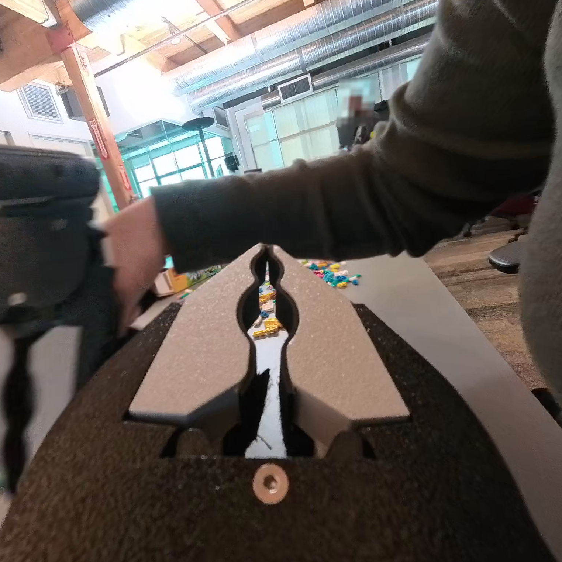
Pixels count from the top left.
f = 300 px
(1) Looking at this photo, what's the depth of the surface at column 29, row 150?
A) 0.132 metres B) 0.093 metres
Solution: A) 0.132 metres
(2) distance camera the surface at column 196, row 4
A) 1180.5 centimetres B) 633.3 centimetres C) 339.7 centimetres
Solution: C) 339.7 centimetres
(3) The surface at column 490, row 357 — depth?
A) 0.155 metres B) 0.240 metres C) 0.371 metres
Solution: B) 0.240 metres
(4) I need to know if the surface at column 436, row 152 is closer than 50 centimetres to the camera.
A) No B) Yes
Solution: B) Yes
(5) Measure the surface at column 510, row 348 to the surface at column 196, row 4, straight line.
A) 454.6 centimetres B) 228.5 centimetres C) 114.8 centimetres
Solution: A) 454.6 centimetres
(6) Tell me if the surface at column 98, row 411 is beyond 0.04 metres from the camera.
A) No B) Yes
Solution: B) Yes
